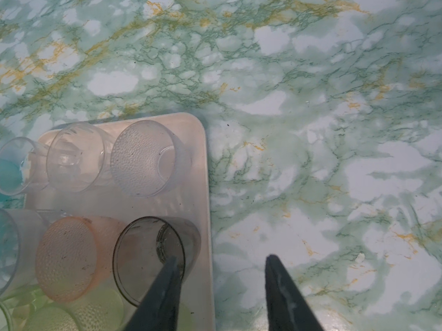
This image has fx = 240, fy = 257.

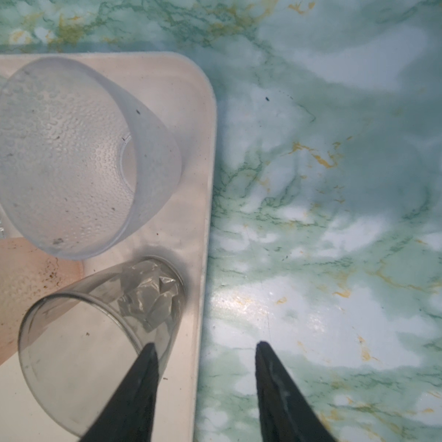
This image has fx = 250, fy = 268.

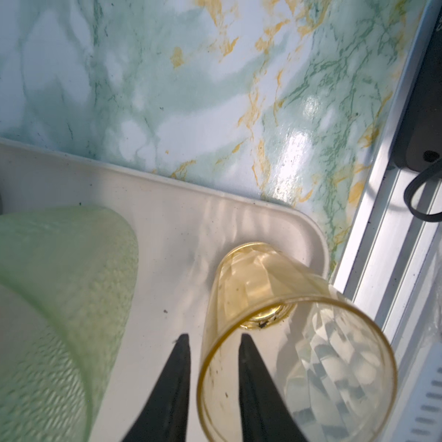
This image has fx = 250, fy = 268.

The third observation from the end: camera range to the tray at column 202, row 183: 300 millimeters
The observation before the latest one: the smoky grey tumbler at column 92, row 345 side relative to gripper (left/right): left
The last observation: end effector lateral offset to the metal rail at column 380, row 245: 114 millimeters to the right
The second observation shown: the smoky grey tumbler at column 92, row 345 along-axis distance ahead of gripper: 49 millimeters
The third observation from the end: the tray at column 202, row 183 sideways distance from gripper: 20 millimeters to the left
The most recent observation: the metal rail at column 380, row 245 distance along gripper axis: 76 millimeters
